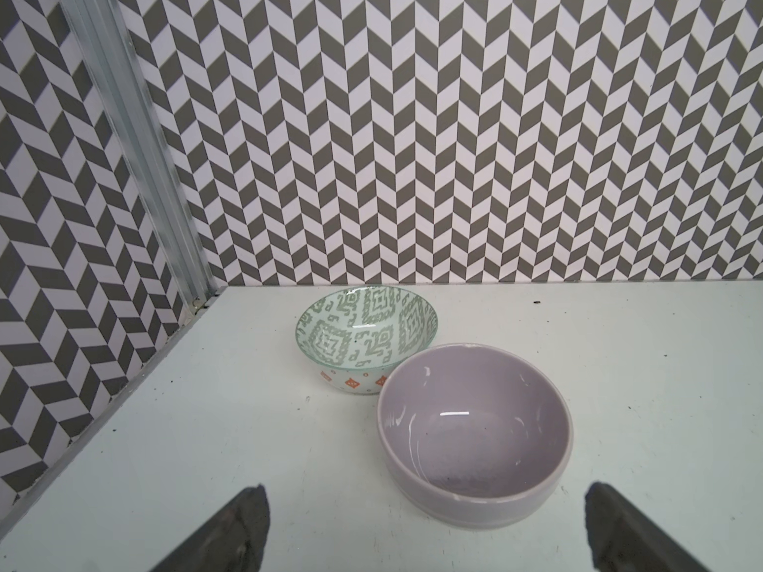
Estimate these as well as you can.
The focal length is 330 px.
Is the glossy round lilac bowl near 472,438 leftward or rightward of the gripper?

Going by the photo, right.

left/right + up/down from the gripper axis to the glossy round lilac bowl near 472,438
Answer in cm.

Move the gripper 4.6 cm to the right and 10.9 cm down.

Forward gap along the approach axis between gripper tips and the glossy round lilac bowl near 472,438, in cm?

The glossy round lilac bowl near 472,438: 11.9 cm.

